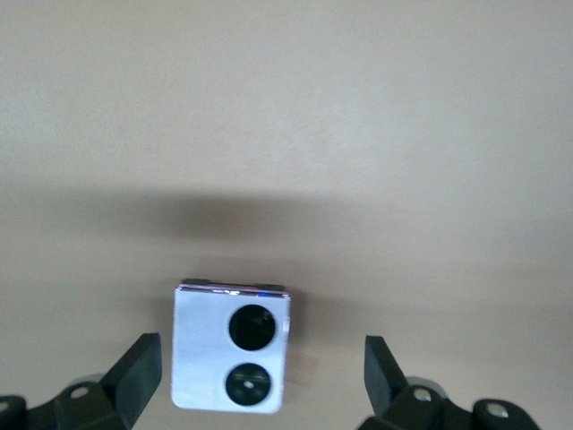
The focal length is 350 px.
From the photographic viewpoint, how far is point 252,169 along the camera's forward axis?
0.760ft

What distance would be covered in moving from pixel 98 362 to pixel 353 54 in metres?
0.276

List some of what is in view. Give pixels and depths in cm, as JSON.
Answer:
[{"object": "lilac phone", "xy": [231, 348], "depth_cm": 23.0}]

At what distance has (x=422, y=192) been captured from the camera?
0.774ft

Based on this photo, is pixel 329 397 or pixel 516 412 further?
pixel 329 397

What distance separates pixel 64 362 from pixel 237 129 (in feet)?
0.674

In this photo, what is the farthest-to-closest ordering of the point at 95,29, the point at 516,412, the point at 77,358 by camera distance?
1. the point at 77,358
2. the point at 95,29
3. the point at 516,412

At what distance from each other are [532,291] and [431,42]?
187 millimetres

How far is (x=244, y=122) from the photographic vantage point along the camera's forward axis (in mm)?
228

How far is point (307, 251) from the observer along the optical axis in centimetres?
23.9

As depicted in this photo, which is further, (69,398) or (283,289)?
(283,289)

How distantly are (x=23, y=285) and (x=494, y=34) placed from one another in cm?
36.0

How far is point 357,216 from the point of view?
237mm

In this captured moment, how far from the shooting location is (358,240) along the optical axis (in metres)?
0.239

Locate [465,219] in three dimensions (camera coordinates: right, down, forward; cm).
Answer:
(12.2, 0.2, 23.9)

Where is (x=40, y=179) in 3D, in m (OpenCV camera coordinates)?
(-0.166, -0.025, 0.229)

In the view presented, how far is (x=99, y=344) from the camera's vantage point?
24.4cm

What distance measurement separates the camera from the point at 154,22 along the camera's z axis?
22.0 cm
